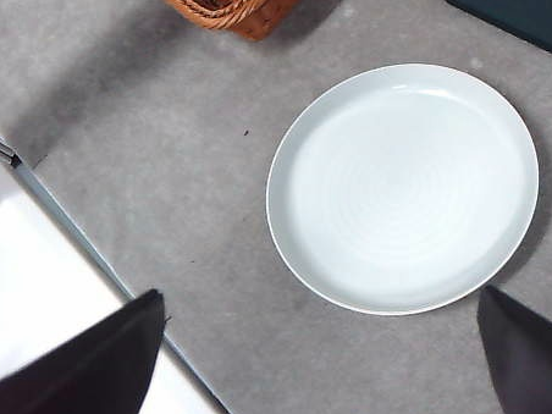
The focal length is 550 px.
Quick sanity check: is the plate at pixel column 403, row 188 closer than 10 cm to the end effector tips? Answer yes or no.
No
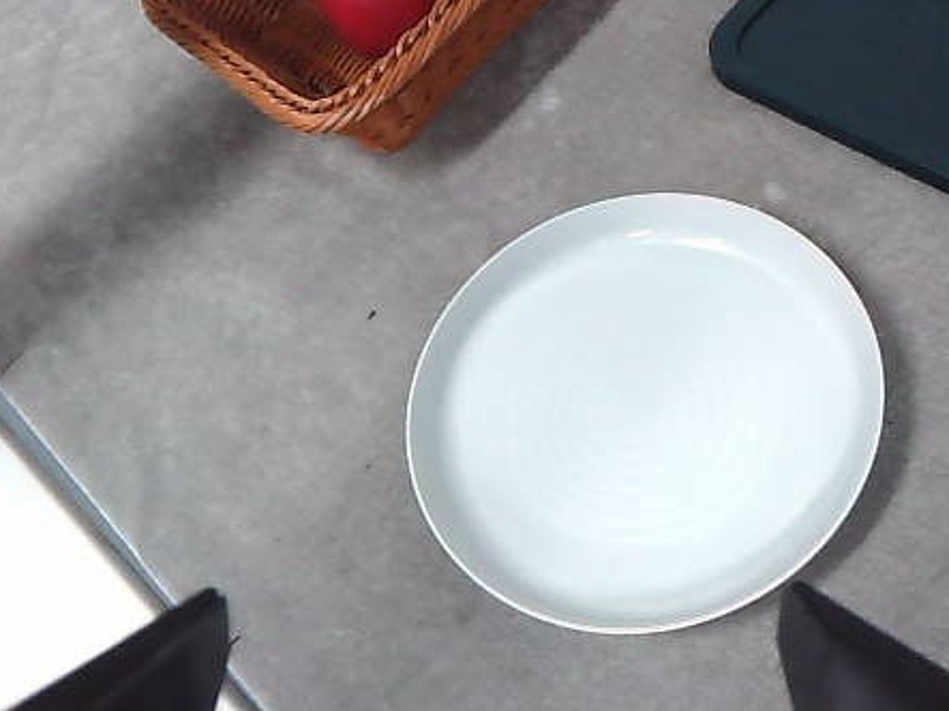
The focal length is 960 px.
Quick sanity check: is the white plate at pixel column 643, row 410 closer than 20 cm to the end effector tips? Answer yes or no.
No
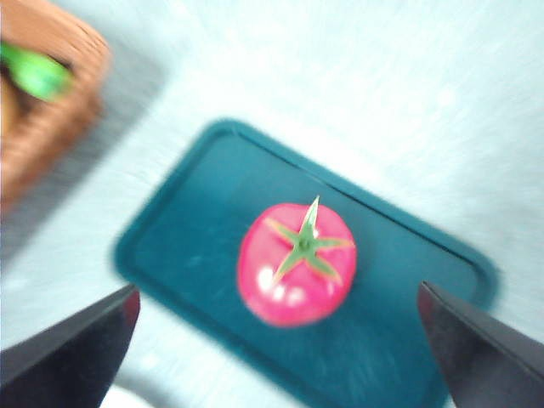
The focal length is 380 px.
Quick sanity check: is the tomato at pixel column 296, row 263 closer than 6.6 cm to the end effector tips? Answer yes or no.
No
